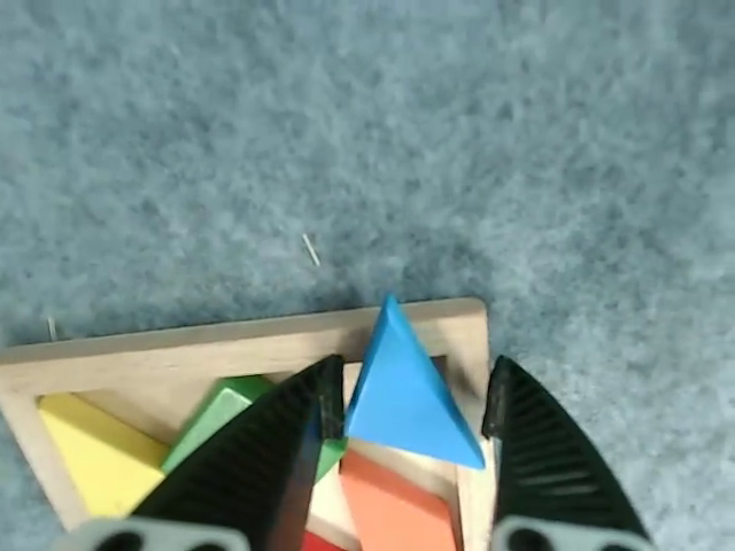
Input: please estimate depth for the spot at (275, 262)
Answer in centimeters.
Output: I'd say 11.8 cm.
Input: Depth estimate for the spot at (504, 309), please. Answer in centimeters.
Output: I'd say 12.1 cm.
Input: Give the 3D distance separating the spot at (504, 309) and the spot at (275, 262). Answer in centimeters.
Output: Roughly 5.4 cm.
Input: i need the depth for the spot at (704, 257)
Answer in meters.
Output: I'd estimate 0.113 m.
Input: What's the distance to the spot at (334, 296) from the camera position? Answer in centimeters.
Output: About 12.1 cm.
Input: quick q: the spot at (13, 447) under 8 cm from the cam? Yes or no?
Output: no
